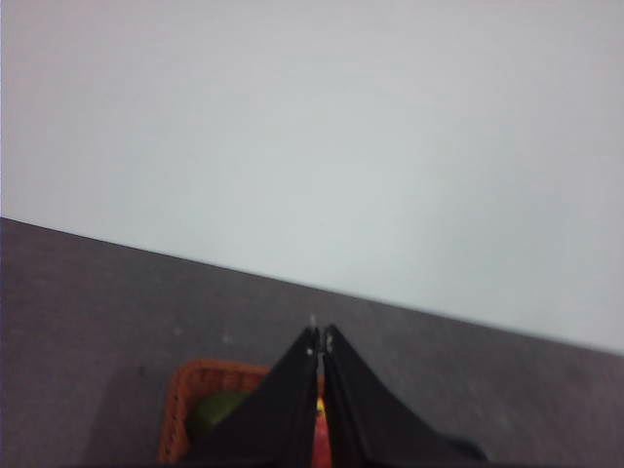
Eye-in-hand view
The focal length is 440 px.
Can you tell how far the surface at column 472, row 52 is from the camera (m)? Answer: 0.70
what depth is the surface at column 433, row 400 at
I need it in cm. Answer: 64
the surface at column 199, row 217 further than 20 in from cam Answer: Yes
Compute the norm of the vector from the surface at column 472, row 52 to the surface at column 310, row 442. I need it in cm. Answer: 73
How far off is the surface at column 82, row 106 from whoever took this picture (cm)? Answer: 64
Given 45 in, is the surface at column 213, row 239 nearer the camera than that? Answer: Yes
